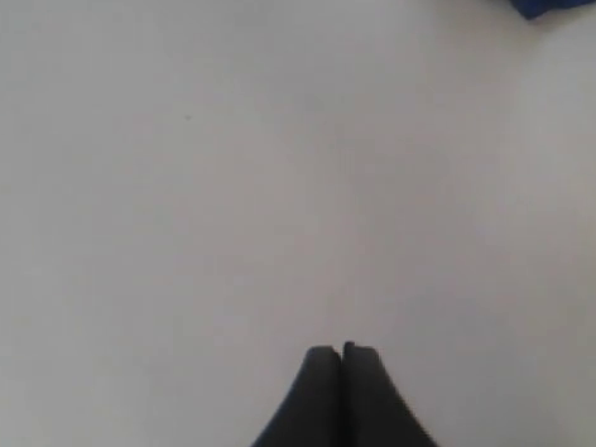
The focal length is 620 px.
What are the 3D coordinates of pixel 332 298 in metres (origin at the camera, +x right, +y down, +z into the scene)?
(0.012, 0.026, 0.216)

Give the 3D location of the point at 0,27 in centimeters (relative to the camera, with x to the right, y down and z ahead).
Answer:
(-10.2, -6.7, 22.2)

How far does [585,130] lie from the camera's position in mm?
249

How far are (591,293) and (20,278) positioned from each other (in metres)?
0.20

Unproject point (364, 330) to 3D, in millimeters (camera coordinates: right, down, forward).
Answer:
(23, 37, 215)

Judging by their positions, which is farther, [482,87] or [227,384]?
[482,87]

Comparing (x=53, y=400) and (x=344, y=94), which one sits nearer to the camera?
(x=53, y=400)

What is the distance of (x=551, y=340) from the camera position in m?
0.22

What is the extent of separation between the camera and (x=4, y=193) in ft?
0.69

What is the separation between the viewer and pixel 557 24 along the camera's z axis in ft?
0.85

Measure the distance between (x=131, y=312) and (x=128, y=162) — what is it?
52 mm

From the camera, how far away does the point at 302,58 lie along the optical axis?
0.24m

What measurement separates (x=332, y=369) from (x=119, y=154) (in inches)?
5.55

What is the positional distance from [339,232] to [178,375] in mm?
73

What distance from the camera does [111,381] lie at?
20.0cm

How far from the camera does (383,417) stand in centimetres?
8.8

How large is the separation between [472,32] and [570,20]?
0.153 ft

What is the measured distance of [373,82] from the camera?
0.24 meters

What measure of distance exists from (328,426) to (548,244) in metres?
0.17

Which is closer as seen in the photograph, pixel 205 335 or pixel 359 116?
pixel 205 335

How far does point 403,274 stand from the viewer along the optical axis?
0.22 meters
